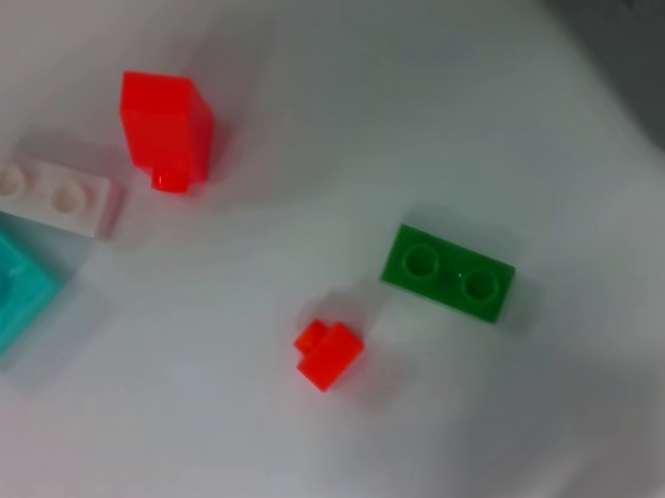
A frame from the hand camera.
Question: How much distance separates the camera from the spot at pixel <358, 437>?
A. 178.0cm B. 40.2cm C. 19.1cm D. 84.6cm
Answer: C

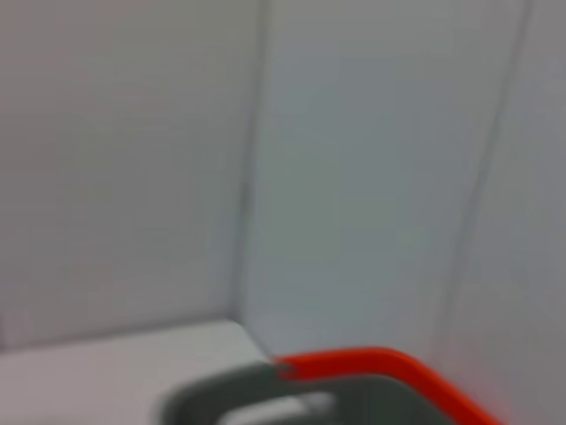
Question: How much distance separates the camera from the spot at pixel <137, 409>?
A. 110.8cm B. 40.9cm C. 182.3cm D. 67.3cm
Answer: D

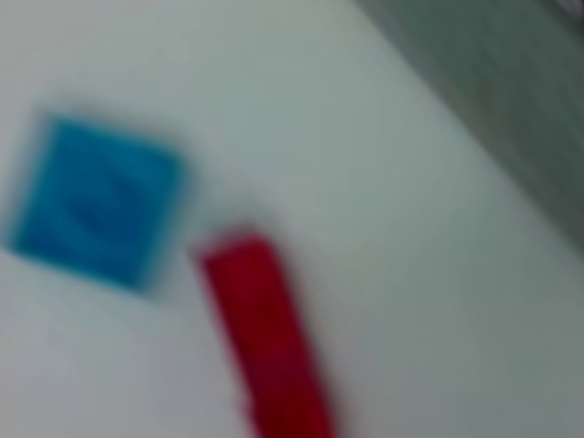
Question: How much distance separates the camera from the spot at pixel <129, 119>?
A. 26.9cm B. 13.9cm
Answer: A

